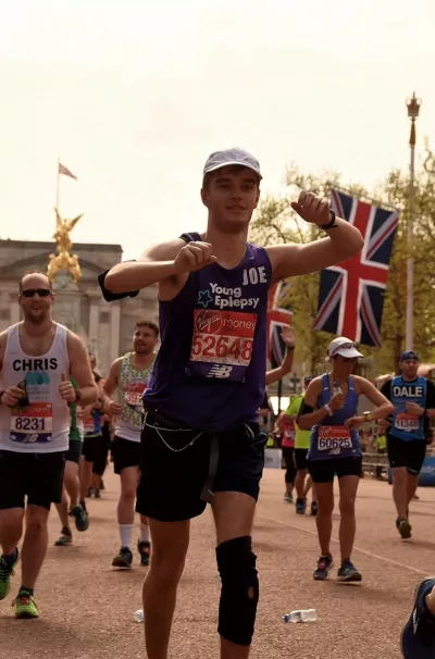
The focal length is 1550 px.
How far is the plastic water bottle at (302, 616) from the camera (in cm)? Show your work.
Endpoints: (282, 618), (317, 615)
Actual span ≈ 20.3 cm
Span in pixels = √((317 − 282)² + (618 − 615)²) = 35 px
Distance = focal length × actual span ÷ span in pixels = 1550 × 20.3 ÷ 35 = 899.0 cm
